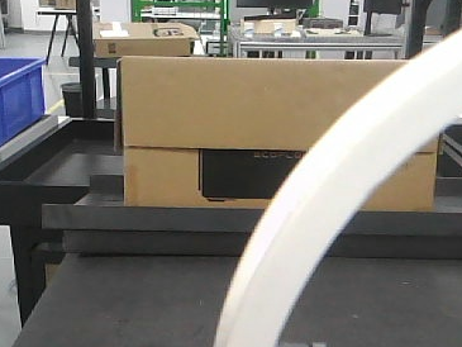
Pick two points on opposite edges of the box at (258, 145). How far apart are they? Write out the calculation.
Physical span ≈ 21.6 cm
Edges: (258, 207), (260, 60)
Span in the image = √((260 − 258)² + (207 − 60)²) = 147 px
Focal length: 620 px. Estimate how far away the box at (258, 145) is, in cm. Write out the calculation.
Depth = focal length × physical span / span in the image = 620 × 21.6 / 147 = 91.1 cm
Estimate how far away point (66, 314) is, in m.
0.81
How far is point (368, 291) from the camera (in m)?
0.86
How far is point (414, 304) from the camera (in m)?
0.83
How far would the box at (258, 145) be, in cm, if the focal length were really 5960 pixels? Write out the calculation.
Depth = focal length × physical span / span in the image = 5960 × 21.6 / 147 = 875.8 cm
